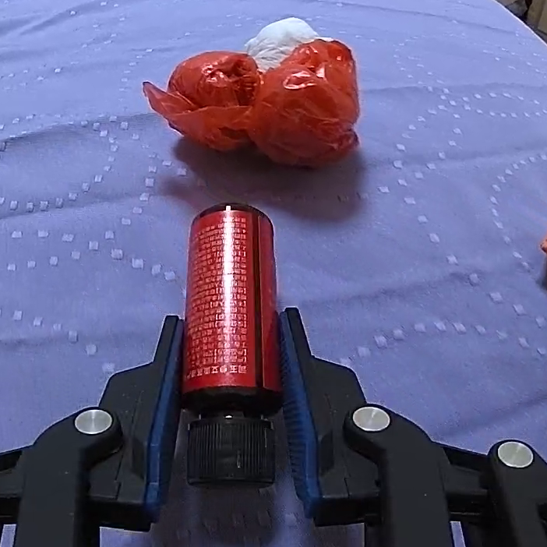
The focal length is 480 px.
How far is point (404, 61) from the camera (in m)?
0.248
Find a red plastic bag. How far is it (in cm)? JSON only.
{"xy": [299, 108], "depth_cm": 15.6}
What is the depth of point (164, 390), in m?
0.088
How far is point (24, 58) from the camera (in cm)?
25.6
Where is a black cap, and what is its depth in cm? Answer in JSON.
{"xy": [230, 446], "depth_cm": 9.3}
